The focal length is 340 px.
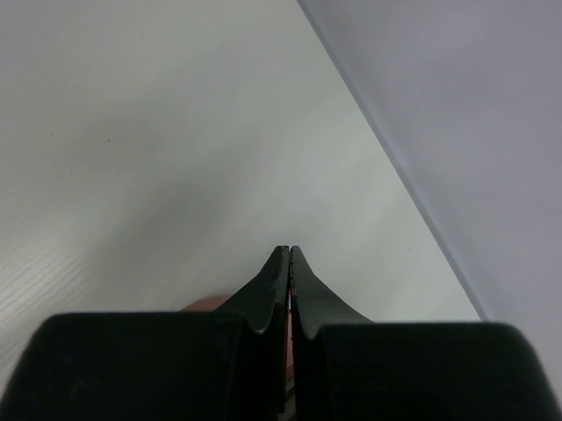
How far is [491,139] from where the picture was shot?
0.32m

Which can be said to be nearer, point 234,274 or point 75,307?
point 75,307

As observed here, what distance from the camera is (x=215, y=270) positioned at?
29.2 cm

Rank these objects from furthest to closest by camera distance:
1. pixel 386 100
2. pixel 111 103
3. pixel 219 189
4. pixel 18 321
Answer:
pixel 386 100 > pixel 219 189 > pixel 111 103 > pixel 18 321

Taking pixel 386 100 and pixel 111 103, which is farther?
pixel 386 100

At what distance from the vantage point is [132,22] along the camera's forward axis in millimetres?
267

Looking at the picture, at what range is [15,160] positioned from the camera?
0.739ft

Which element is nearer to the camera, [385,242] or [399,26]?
[399,26]

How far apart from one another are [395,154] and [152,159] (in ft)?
0.92

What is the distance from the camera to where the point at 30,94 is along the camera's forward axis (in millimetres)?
231

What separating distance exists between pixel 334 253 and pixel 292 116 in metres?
0.15

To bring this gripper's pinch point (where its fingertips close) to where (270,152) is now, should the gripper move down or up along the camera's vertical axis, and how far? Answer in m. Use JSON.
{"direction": "up", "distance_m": 0.075}

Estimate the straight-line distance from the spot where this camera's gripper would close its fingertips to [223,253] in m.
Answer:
0.16

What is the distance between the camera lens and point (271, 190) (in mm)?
323

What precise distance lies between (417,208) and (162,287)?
314mm

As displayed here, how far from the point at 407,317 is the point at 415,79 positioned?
0.881ft

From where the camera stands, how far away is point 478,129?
1.067 ft

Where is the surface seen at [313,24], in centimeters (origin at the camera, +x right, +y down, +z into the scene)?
(3.0, -20.0, 36.3)

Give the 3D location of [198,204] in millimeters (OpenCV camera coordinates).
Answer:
(-72, -5, 287)

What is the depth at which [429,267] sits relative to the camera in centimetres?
43.4

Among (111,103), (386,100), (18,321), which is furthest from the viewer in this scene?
(386,100)

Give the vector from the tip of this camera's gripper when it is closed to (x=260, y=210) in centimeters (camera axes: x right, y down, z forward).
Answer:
(-2.4, -2.0, 16.7)

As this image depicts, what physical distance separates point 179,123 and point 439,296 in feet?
1.23

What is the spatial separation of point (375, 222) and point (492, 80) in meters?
0.18

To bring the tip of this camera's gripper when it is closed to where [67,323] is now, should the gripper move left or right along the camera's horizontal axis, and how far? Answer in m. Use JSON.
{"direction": "left", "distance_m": 0.023}

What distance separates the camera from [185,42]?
288 mm

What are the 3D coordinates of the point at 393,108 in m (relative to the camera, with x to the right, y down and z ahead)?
(0.119, -0.113, 0.374)
